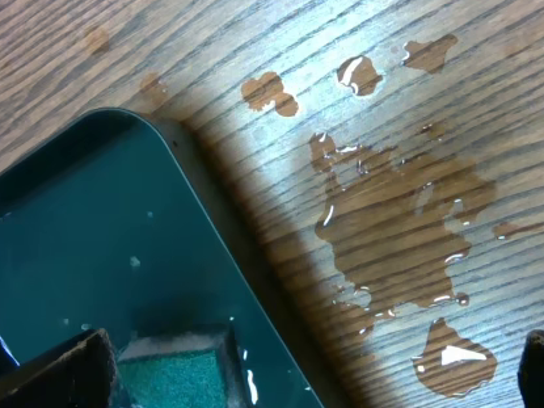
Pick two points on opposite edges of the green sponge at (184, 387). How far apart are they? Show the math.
Actual size ~ 5.5 cm
Endpoints: (133, 395), (246, 378)
Size in pixels = sqrt((246 - 133)**2 + (395 - 378)**2) = 114 px
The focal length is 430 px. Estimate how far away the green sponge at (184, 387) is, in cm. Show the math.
Depth = focal length * actual size / size in pixels = 430 * 5.5 / 114 = 20.7 cm
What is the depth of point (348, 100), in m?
0.188
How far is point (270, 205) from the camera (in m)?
0.205
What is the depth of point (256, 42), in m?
0.187
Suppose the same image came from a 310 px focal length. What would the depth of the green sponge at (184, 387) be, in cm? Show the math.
Depth = focal length * actual size / size in pixels = 310 * 5.5 / 114 = 15.0 cm
